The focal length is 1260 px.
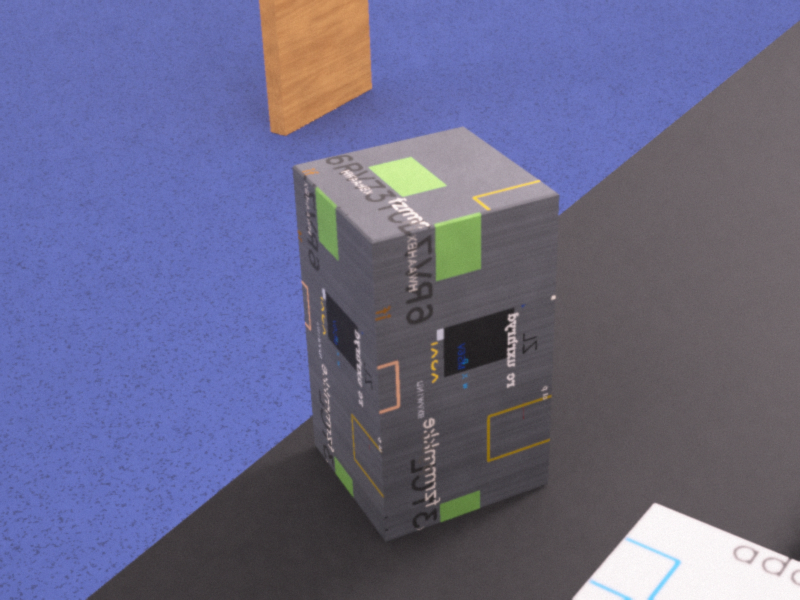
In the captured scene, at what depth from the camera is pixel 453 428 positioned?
1.590 feet

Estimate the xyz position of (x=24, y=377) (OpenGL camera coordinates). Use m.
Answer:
(-0.628, -0.130, -2.101)

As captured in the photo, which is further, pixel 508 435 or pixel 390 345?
pixel 508 435

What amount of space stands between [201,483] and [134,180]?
1086 mm

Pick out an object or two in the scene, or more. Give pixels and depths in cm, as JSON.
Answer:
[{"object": "box", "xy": [428, 324], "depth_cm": 45.5}]

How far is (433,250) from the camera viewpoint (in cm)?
44.1

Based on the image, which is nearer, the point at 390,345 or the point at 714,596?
the point at 714,596

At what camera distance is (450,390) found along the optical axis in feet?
1.56

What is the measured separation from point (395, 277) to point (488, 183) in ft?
0.18

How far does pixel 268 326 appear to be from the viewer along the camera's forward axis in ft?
7.27

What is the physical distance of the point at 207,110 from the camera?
3.08m

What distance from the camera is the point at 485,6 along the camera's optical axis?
3.71 metres

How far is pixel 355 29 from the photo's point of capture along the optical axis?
303.9 centimetres

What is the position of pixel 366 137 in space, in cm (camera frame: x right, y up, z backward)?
(-7.8, 37.7, -291.3)

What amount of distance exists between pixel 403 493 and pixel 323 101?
2.59 meters

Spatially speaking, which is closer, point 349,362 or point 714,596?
point 714,596

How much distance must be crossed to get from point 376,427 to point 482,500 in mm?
67

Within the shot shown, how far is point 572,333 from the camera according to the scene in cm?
62.4
